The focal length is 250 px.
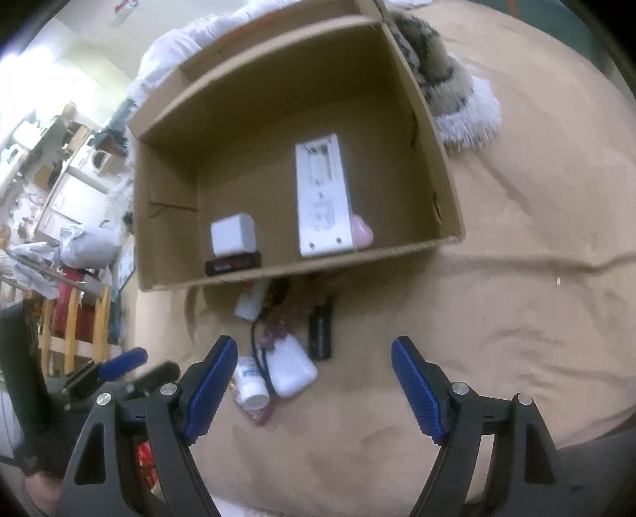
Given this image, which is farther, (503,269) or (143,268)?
(143,268)

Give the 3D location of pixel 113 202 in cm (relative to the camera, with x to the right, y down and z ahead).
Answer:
(-41.0, -14.8, 34.7)

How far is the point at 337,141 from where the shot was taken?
8.03 inches

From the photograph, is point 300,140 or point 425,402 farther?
point 300,140

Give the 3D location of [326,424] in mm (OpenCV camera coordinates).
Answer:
(9, 125, 179)

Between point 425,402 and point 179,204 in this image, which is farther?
point 179,204

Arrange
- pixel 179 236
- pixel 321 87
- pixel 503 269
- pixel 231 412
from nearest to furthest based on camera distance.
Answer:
pixel 503 269 < pixel 321 87 < pixel 231 412 < pixel 179 236

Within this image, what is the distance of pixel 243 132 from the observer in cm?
25.0

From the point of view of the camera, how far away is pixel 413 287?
187 millimetres

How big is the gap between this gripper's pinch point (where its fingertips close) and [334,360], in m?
0.075

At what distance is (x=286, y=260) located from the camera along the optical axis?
24.5cm

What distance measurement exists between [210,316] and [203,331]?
2.1 centimetres

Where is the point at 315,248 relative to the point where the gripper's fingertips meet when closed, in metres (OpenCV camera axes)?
(-0.002, -0.058, 0.062)

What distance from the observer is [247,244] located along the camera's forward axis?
0.799ft

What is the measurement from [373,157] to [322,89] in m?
0.090

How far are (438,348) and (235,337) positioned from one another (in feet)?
0.630

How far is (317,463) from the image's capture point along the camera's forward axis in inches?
6.63

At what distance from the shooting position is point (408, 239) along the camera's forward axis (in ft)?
0.652

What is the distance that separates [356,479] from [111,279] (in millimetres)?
1965

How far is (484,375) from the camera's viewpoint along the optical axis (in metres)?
0.143

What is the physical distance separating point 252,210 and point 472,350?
0.255 m

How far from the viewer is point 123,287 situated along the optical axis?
1244 mm

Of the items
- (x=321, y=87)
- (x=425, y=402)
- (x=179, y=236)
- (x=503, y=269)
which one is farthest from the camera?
(x=179, y=236)

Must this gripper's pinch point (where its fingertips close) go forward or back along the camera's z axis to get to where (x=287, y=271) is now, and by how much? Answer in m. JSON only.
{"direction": "forward", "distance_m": 0.025}

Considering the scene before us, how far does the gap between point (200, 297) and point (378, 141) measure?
0.868 feet

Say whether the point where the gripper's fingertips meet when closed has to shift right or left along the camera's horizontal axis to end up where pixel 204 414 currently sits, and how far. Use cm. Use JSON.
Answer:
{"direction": "left", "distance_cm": 4.0}

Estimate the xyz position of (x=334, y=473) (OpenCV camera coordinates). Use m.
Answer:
(0.016, 0.172, 0.160)
